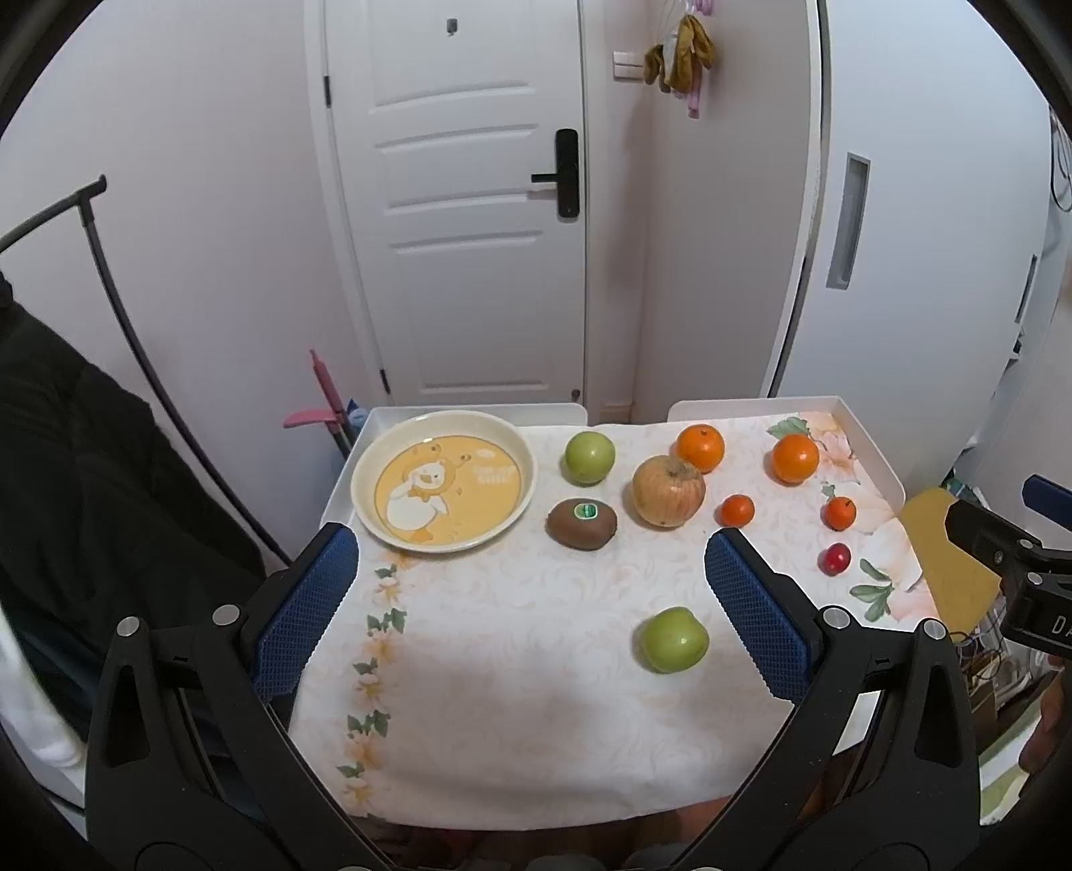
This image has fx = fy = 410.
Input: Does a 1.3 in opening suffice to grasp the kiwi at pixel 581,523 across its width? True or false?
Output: false
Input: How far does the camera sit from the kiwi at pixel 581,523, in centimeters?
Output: 35.9 cm
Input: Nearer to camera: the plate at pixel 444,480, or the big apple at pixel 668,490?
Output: the big apple
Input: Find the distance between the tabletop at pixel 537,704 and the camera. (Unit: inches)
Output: 10.1 in
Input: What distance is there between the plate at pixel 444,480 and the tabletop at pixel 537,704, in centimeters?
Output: 25.9 cm
